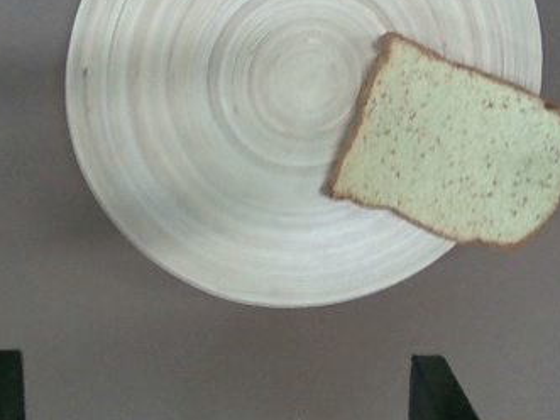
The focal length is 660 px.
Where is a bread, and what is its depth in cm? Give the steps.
Pixel: (455, 149)
Edge pixels: (430, 230), (488, 75)
Apparent size = sqrt((488 - 430)^2 + (230 - 75)^2) = 165 px
True size: about 10.7 cm
Depth = focal length * true size / apparent size = 660 * 10.7 / 165 = 42.8 cm
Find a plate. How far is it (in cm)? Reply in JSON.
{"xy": [242, 0], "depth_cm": 41.0}
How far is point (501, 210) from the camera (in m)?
0.420
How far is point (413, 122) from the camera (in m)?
0.420
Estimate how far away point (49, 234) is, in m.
0.443
